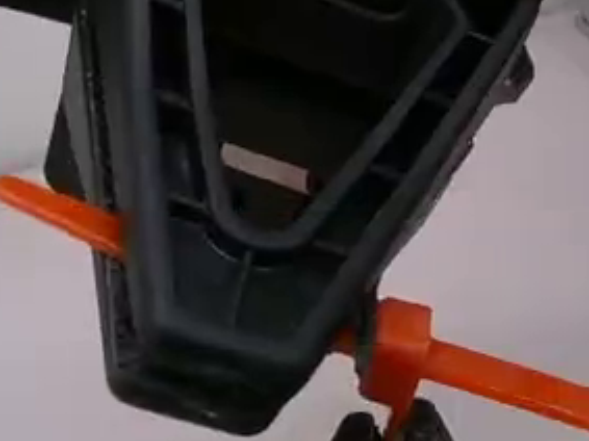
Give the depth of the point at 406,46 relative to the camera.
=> about 120 mm
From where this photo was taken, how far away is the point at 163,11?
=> about 98 mm
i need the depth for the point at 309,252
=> about 86 mm
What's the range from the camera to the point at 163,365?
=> about 76 mm
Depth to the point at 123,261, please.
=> about 84 mm
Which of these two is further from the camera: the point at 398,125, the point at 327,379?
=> the point at 327,379
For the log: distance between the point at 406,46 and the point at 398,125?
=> about 26 mm
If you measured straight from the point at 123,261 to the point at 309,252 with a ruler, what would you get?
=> about 19 mm
